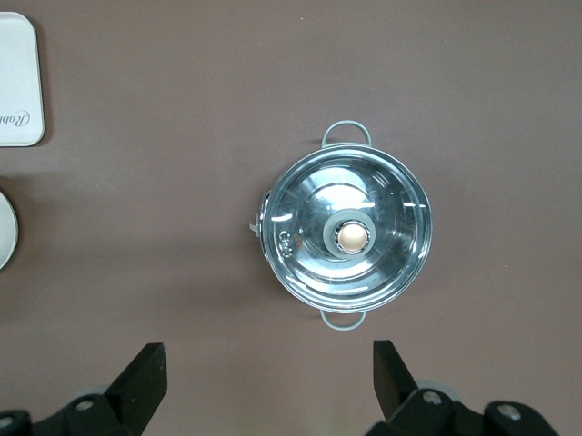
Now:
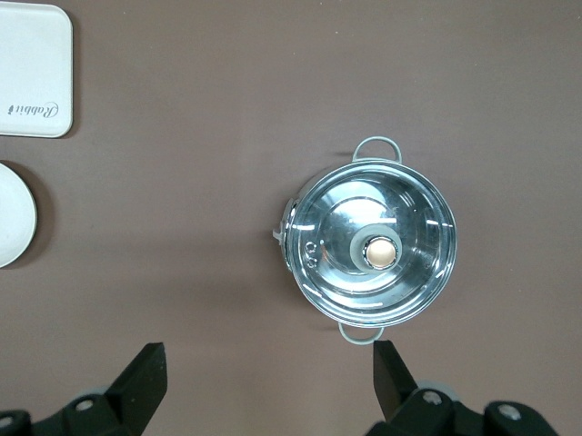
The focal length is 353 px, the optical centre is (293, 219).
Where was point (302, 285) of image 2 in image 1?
[279, 275]
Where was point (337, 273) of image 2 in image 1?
[319, 261]
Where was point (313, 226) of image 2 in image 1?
[290, 215]
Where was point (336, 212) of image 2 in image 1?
[314, 199]
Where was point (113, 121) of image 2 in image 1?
[85, 125]
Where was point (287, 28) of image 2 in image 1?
[252, 18]
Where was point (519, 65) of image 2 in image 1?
[489, 38]
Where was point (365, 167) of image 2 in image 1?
[334, 152]
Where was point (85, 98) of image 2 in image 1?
[55, 104]
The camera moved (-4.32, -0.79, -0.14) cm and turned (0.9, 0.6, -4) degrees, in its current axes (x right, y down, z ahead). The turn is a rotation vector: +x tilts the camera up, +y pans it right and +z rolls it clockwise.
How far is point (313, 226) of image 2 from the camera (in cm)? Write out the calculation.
Same point in image 1: (290, 215)
Lens distortion: small
With the camera's turn undone = (290, 215) rotated by (-0.9, -0.6, 4) degrees = (286, 220)
Shift in x = 286 - 313 = -27 px
Pixels from centre = 286 - 293 = -7 px
Depth = (focal length * move right - pixels from centre * move ahead) / shift = (353 * (-4.32) - (-7) * (-0.14)) / (-27) = (-1524.96 - 0.98) / (-27) = -1525.94 / (-27) = 56.5 cm
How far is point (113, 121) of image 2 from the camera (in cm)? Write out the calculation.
Same point in image 1: (85, 125)
Lens distortion: small
With the camera's turn undone = (85, 125) rotated by (-0.9, -0.6, 4) degrees = (88, 116)
Shift in x = 88 - 113 = -25 px
Pixels from centre = 88 - 293 = -205 px
Depth = (focal length * move right - pixels from centre * move ahead) / shift = (353 * (-4.32) - (-205) * (-0.14)) / (-25) = (-1524.96 - 28.7) / (-25) = -1553.66 / (-25) = 62.1 cm
